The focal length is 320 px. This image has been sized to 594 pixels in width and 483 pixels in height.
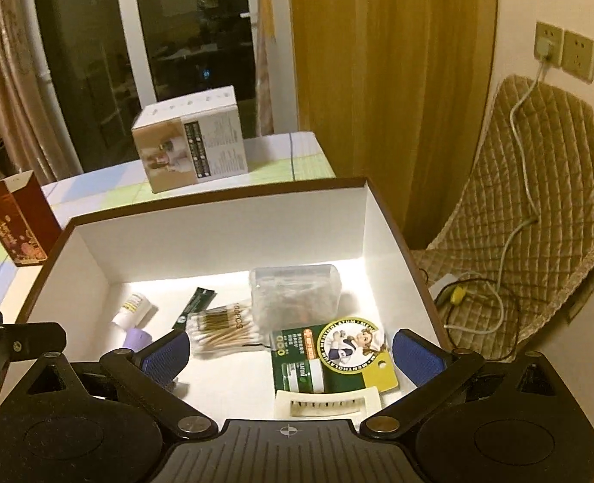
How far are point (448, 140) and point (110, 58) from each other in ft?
5.557

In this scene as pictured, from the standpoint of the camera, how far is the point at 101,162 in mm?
1740

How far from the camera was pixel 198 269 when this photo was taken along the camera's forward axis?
378 mm

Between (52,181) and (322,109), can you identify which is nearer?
(322,109)

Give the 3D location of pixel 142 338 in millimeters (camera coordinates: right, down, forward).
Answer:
(-158, 98, 293)

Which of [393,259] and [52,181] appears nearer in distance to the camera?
[393,259]

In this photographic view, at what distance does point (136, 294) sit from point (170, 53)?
152.3 cm

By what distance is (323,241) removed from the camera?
1.210ft

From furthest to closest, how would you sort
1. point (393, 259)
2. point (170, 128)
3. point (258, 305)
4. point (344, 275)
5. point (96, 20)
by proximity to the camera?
point (96, 20) → point (170, 128) → point (344, 275) → point (258, 305) → point (393, 259)

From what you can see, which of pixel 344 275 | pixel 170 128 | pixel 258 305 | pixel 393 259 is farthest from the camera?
pixel 170 128

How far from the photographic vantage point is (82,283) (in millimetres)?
318

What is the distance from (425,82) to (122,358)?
779 mm

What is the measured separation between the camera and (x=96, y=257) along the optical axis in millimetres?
349

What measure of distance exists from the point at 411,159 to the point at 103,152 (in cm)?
179.5

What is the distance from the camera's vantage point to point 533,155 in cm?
50.9

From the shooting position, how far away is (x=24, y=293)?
14.82 inches

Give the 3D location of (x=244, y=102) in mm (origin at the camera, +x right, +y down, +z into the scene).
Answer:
(-285, -779, 1666)

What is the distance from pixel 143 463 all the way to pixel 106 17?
6.344 feet

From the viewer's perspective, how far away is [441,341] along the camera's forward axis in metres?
0.180

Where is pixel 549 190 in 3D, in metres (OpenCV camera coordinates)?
(0.487, -0.104, 0.476)

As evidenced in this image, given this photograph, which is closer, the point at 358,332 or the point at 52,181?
the point at 358,332

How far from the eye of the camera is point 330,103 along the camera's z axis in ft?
2.156

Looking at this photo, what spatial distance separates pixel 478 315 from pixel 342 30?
2.318 ft
